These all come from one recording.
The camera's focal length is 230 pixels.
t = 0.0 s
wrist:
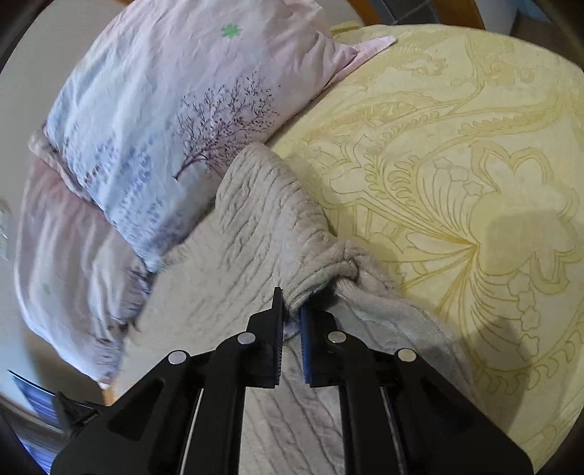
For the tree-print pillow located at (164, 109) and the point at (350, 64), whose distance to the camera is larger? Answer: The point at (350, 64)
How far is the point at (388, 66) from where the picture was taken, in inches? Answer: 7.0 inches
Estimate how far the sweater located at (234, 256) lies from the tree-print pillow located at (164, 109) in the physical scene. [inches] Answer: 6.9 inches
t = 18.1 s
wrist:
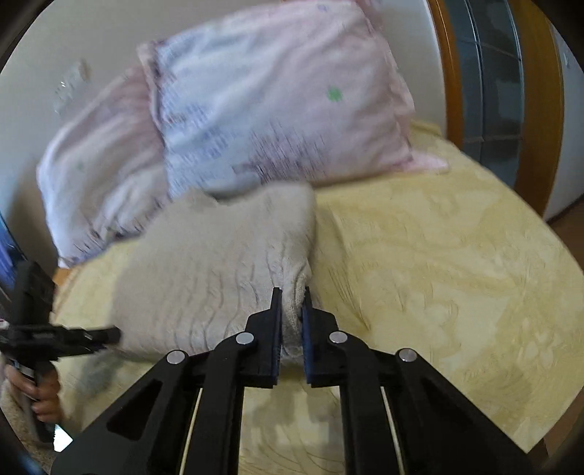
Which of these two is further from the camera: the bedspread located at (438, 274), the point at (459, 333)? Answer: The bedspread located at (438, 274)
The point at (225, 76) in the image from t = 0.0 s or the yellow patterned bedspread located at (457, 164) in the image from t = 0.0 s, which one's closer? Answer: The yellow patterned bedspread located at (457, 164) in the image from t = 0.0 s
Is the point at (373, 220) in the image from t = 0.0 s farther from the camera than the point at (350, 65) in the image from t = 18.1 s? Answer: No
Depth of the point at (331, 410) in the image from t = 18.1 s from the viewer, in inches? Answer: 4.6 inches
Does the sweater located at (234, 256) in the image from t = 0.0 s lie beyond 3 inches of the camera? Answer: Yes
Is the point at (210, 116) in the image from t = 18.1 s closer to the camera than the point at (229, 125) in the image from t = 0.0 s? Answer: No
